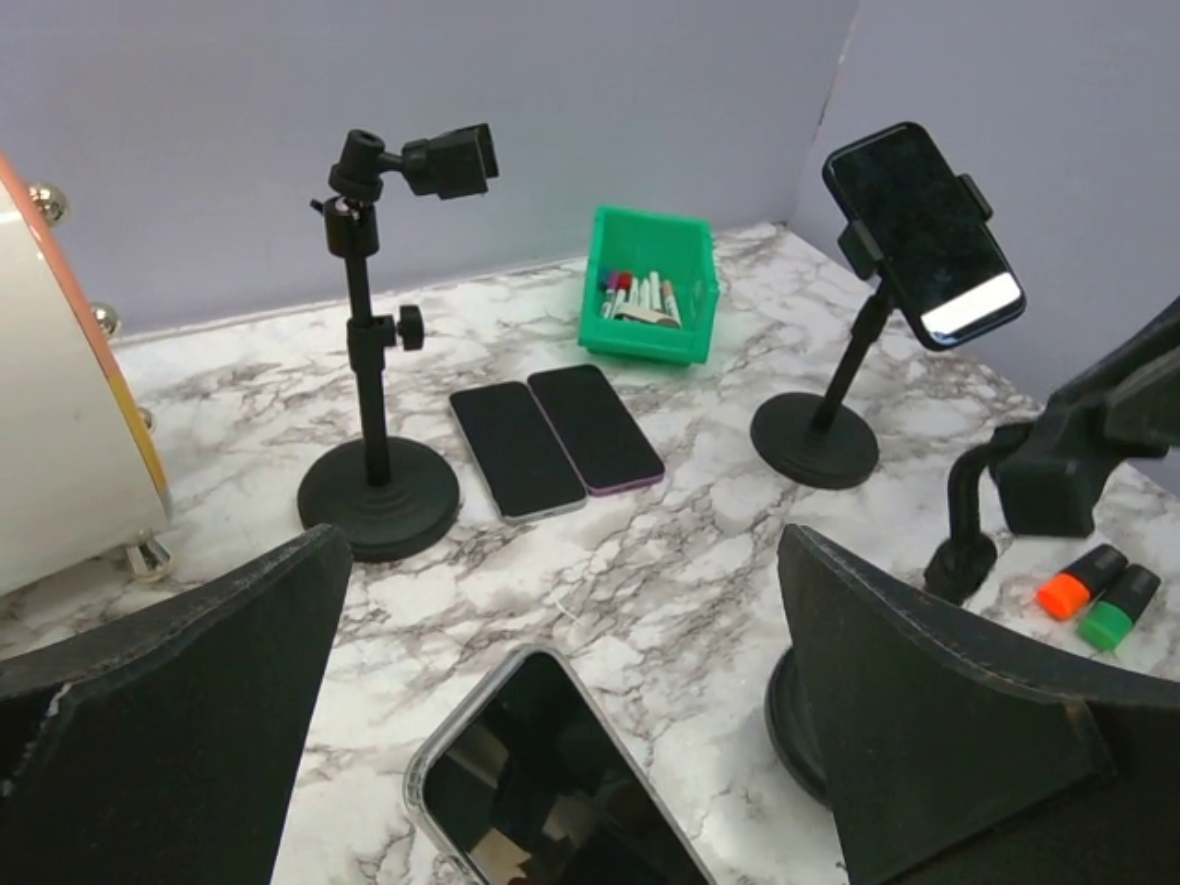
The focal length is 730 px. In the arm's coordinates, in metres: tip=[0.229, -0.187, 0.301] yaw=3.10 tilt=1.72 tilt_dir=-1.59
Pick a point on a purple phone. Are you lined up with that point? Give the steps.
Purple phone: at (613, 456)
Going straight down, the gripper lands at: (520, 828)
Error right in the picture ≈ 0.057 m
Error up in the picture ≈ 0.335 m
Picture right, in the arm's axes = (cos(yaw), sin(yaw)) = (cos(3.10), sin(3.10)) = (-0.999, 0.042)
Picture up, in the arm's axes = (-sin(yaw), cos(yaw)) = (-0.042, -0.999)
Move = error right · picture right + error up · picture up = 0.057 · (-0.999, 0.042) + 0.335 · (-0.042, -0.999) = (-0.071, -0.332) m
Target = tip + move = (0.229, -0.187) + (-0.071, -0.332) = (0.158, -0.519) m
Length of the move = √((-0.071)² + (-0.332)²) = 0.340 m
Lined up (within 0.02 m)? 0.340 ≥ 0.02, so no
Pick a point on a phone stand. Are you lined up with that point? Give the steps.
Phone stand: at (388, 489)
Going straight down, the gripper lands at: (520, 828)
Error right in the picture ≈ -0.106 m
Error up in the picture ≈ 0.265 m
Picture right, in the arm's axes = (cos(yaw), sin(yaw)) = (cos(3.10), sin(3.10)) = (-0.999, 0.042)
Picture up, in the arm's axes = (-sin(yaw), cos(yaw)) = (-0.042, -0.999)
Move = error right · picture right + error up · picture up = -0.106 · (-0.999, 0.042) + 0.265 · (-0.042, -0.999) = (0.095, -0.269) m
Target = tip + move = (0.229, -0.187) + (0.095, -0.269) = (0.324, -0.456) m
Length of the move = √(0.095² + (-0.269)²) = 0.285 m
Lined up (within 0.02 m)? 0.285 ≥ 0.02, so no
